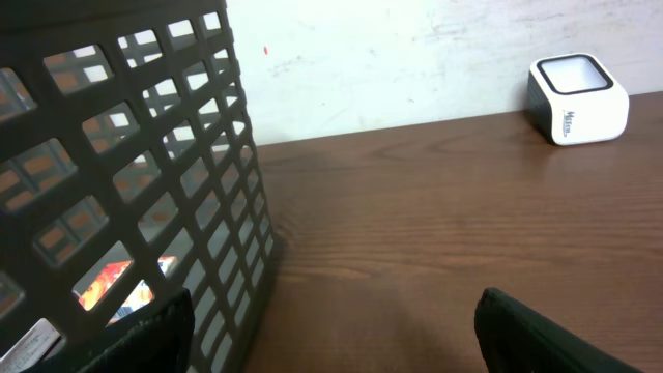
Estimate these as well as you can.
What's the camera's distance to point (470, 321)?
26.1 cm.
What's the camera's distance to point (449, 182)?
42.7 cm.
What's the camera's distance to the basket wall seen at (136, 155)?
14.8 cm.
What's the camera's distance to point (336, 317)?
28.9 cm.
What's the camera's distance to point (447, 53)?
53.5 cm.
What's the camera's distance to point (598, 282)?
26.7 cm.
